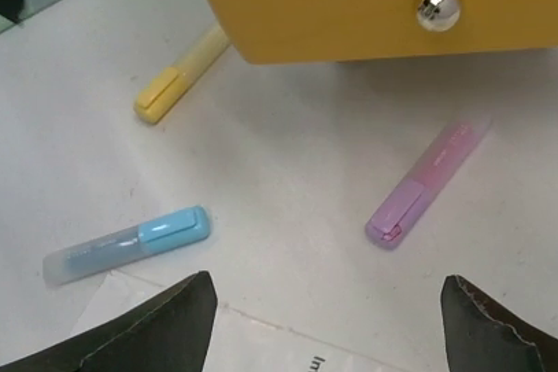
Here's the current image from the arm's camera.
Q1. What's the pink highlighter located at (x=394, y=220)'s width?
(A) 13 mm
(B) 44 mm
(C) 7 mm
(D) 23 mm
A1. (D) 23 mm

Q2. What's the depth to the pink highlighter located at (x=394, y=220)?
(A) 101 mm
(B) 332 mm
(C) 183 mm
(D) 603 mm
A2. (B) 332 mm

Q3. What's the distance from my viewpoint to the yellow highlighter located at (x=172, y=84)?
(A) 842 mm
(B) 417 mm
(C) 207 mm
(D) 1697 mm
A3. (B) 417 mm

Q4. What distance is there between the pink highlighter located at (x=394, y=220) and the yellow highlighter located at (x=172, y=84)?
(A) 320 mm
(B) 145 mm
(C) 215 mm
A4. (C) 215 mm

